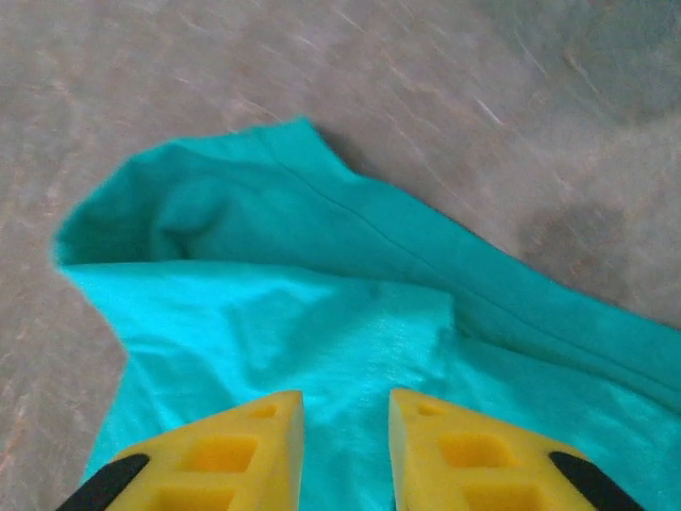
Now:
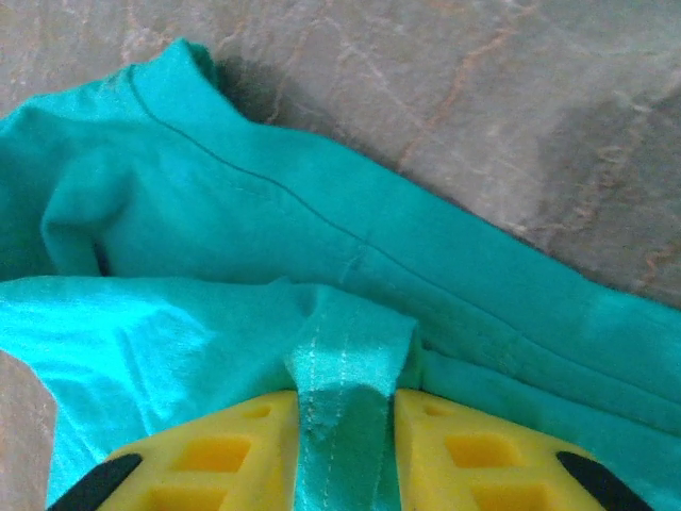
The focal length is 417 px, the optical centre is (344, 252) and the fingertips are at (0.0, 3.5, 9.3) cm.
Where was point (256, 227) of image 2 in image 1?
[335, 241]
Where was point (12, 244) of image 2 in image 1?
[123, 241]
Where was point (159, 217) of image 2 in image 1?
[248, 231]
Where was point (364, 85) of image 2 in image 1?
[406, 155]
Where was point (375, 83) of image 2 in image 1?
[414, 155]
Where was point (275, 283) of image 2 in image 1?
[350, 278]
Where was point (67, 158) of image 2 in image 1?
[181, 183]
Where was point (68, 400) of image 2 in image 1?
[151, 369]
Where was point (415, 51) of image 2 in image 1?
[441, 140]
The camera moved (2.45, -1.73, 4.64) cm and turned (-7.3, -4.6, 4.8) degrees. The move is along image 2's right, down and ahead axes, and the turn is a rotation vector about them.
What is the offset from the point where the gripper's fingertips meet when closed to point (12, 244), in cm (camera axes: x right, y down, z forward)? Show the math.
Match in image 1: (123, 241)
Lens distortion: small
With the camera's turn undone = (123, 241) rotated by (7.3, 4.6, -4.8) degrees = (160, 206)
Disparity in x = 160 - 12 = 148 px
Pixels from centre = 160 - 344 = -184 px
Depth = (focal length · move right - pixels from centre · move ahead) / disparity = (417 · 2.45 - (-184) · 4.64) / 148 = (1021.65 - (-853.76)) / 148 = 1875.41 / 148 = 12.7 cm
Right of the camera ≈ -10.3 cm
Down from the camera ≈ -0.2 cm
Offset = (right, down, depth) - fingertips = (-10.3, -0.2, 12.7) - (0.0, 3.5, 9.3) = (-10.3, -3.7, 3.4) cm
Between the fingers? no
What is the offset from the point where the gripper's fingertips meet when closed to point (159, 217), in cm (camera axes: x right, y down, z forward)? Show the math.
Match in image 1: (248, 231)
Lens distortion: small
With the camera's turn undone = (248, 231) rotated by (7.3, 4.6, -4.8) degrees = (278, 185)
Disparity in x = 278 - 159 = 119 px
Pixels from centre = 278 - 344 = -66 px
Depth = (focal length · move right - pixels from centre · move ahead) / disparity = (417 · 2.45 - (-66) · 4.64) / 119 = (1021.65 - (-306.24)) / 119 = 1327.89 / 119 = 11.2 cm
Right of the camera = (x - centre x) · depth / focal length = (159 - 344) · 11.2 / 417 = -5.0 cm
Down from the camera = (y - centre y) · depth / focal length = (217 - 252) · 11.2 / 417 = -0.9 cm
Offset = (right, down, depth) - fingertips = (-5.0, -0.9, 11.2) - (0.0, 3.5, 9.3) = (-5.0, -4.4, 1.9) cm
Between the fingers? no
